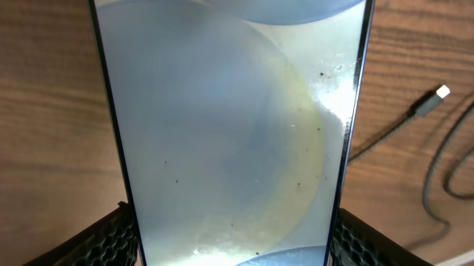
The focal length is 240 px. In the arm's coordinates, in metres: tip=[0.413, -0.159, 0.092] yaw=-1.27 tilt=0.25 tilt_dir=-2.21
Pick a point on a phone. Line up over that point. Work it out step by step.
Phone: pixel (232, 72)
Spot straight below the gripper: (235, 218)
Offset right in the image ≈ 0.001 m
Offset up in the image ≈ 0.054 m
Image right, in the arm's axes = (cos(yaw), sin(yaw)) = (cos(-1.27), sin(-1.27)) = (0.296, -0.955)
Image up, in the arm's axes = (-sin(yaw), cos(yaw)) = (0.955, 0.296)
Move = offset right × image right + offset up × image up = 0.001 × (0.296, -0.955) + 0.054 × (0.955, 0.296) = (0.052, 0.015) m
New position = tip + move = (0.413, -0.159) + (0.052, 0.015) = (0.465, -0.144) m
Length of the move = √(0.052² + 0.015²) = 0.054 m
Lined up to begin with (within 0.02 m)? 0.054 ≥ 0.02, so no
